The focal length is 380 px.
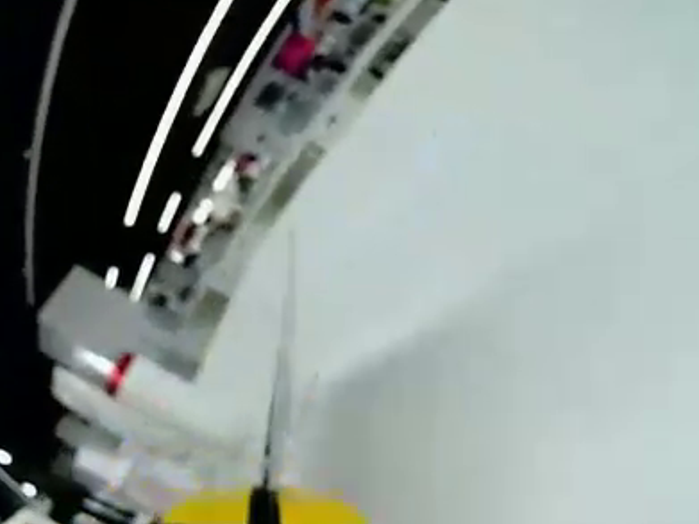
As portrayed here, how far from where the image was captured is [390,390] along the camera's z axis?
0.195 meters

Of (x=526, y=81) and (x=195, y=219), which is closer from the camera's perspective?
(x=526, y=81)

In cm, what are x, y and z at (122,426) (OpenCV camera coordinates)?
(-21.4, 15.5, 29.0)

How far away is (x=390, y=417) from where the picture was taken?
0.592ft

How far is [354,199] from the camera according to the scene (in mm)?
495

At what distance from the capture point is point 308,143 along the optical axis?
7.856 ft

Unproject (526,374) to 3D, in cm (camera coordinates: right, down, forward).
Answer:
(6.9, 3.9, 12.9)

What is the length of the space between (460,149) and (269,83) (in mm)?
5064

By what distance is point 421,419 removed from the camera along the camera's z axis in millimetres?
162

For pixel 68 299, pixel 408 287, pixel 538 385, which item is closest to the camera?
pixel 538 385

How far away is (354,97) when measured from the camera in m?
2.150

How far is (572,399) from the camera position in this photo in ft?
0.344

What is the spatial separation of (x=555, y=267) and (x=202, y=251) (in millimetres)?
5114

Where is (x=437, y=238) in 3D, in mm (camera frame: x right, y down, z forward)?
(59, -17, 252)

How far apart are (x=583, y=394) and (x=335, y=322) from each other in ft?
0.752

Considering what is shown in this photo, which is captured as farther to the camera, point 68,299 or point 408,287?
point 68,299

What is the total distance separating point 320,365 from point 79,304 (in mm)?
4534

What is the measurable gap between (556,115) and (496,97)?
4.00 inches

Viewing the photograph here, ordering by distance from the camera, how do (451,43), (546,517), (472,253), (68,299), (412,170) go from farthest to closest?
(68,299), (451,43), (412,170), (472,253), (546,517)

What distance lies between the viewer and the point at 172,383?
280 mm

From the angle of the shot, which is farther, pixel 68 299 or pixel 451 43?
pixel 68 299

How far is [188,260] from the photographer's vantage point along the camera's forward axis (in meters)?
4.816

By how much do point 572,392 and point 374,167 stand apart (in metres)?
0.430
